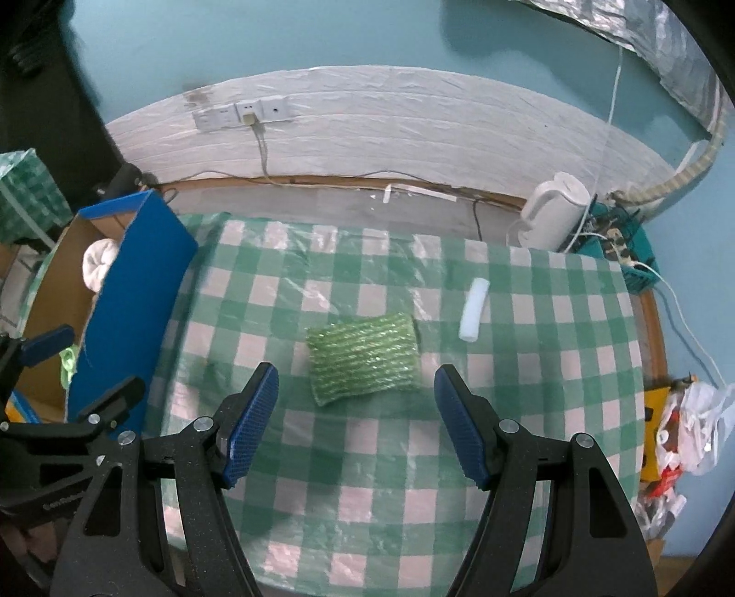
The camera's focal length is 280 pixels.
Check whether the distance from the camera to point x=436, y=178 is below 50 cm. no
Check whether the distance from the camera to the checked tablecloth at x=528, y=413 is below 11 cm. no
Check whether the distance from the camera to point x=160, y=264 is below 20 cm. no
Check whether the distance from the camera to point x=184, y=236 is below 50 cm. yes
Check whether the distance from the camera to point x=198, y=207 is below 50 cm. no
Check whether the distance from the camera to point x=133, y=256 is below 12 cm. no
